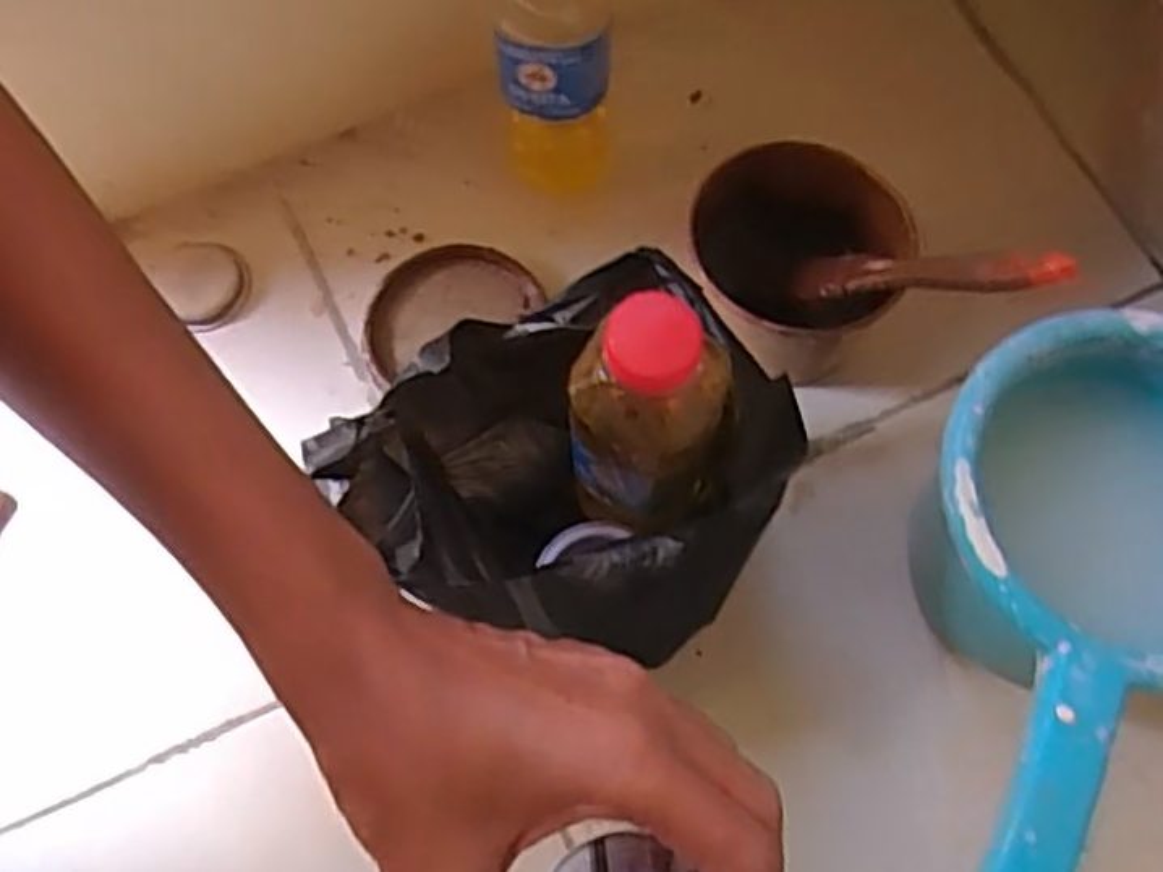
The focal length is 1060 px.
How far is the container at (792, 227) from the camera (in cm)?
51.1
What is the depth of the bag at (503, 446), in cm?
44.9
